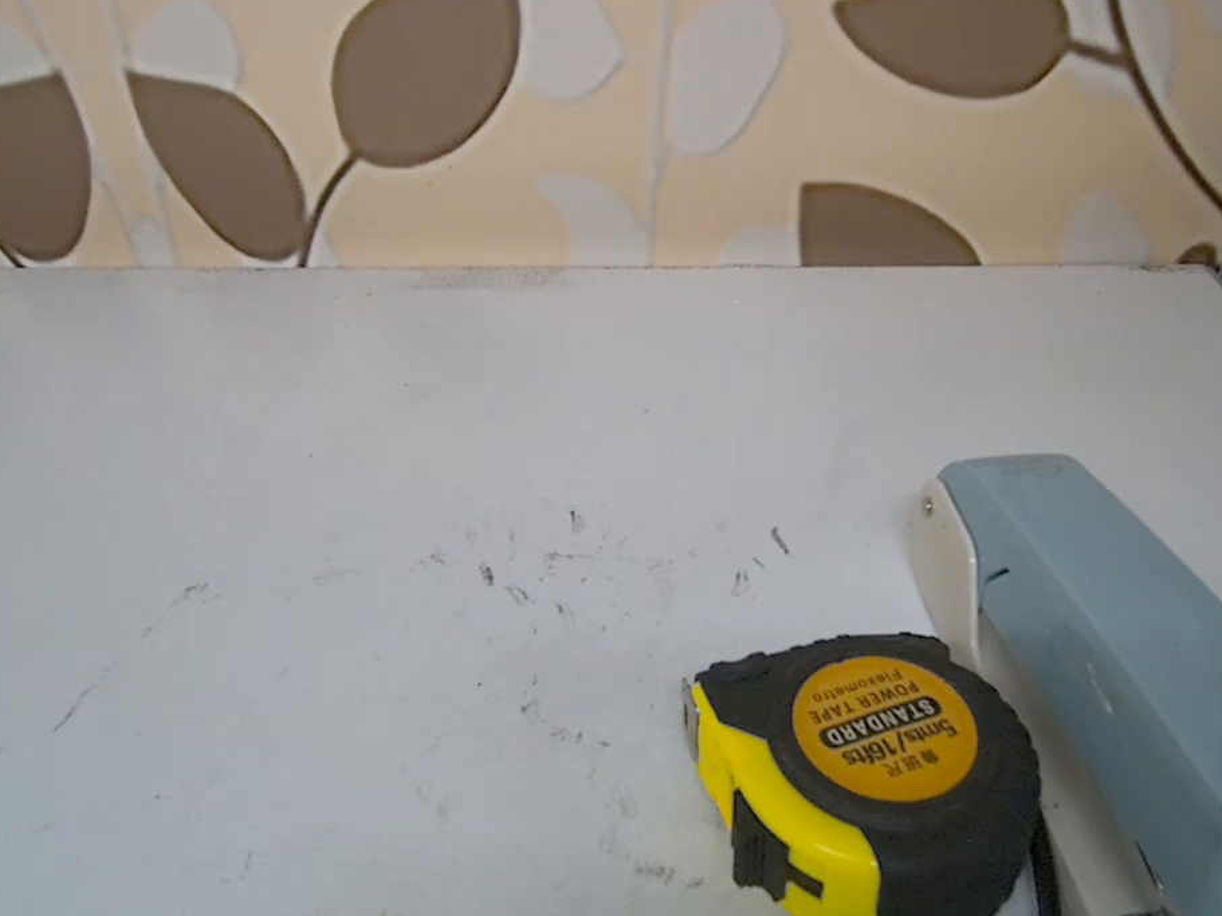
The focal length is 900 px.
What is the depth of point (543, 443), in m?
0.349
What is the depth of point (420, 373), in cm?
38.8
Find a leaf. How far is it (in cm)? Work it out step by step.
Pixel: (420, 75)
Opposite edges: (331, 85), (516, 52)
Size in the image = √((516 - 331)² + (85 - 52)²) = 188 px
True size ≈ 9.4 cm
Distance from the camera = focal length · true size / size in the image = 900 · 9.4 / 188 = 45.0 cm
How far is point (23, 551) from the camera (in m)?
0.308
